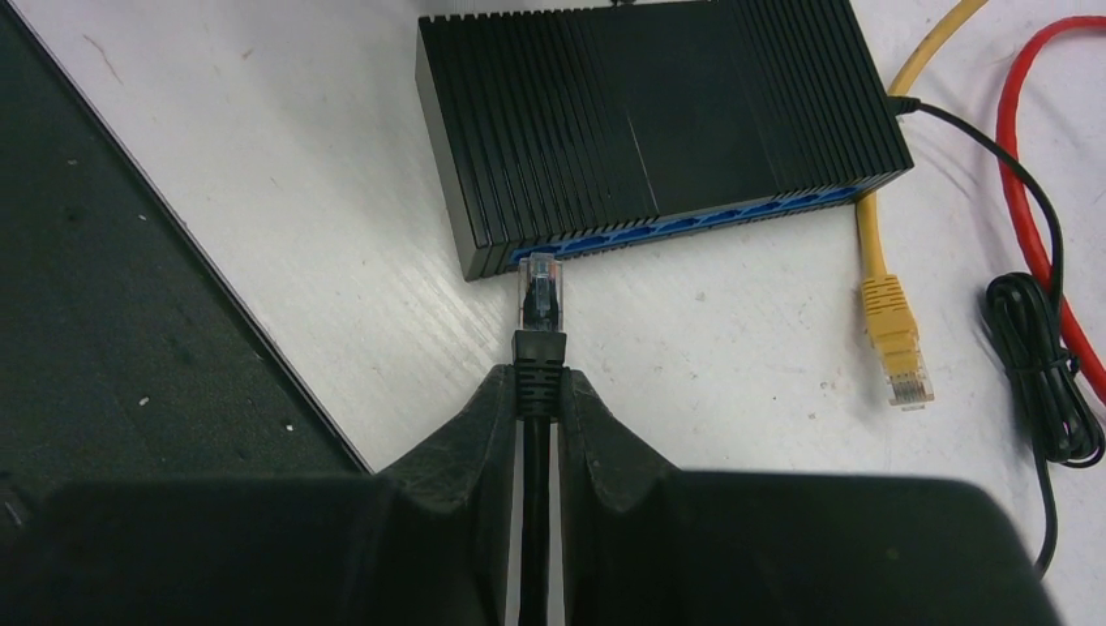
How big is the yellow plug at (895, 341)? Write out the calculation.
True size ≈ 4.4 cm
Edge pixels: (879, 275), (912, 408)
Size in pixels = √((912 − 879)² + (408 − 275)²) = 137 px
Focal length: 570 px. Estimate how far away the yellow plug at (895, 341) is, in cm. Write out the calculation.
Depth = focal length × true size / size in pixels = 570 × 4.4 / 137 = 18.3 cm
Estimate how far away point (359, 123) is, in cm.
16.6
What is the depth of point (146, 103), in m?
0.154
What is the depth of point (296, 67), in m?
0.166
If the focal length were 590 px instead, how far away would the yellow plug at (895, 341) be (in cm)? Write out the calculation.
Depth = focal length × true size / size in pixels = 590 × 4.4 / 137 = 18.9 cm
